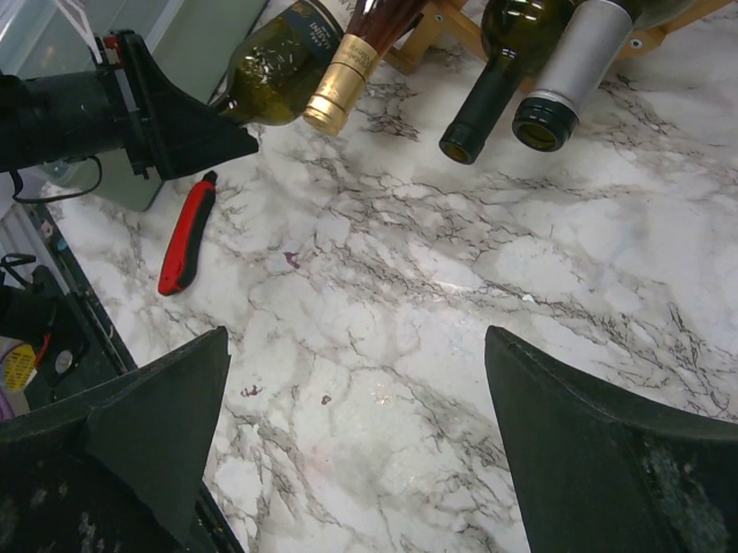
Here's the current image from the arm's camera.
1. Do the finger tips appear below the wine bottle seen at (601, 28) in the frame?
Yes.
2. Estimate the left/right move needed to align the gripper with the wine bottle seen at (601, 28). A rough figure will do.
0.11 m to the right.
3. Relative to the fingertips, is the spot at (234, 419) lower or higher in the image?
Lower.
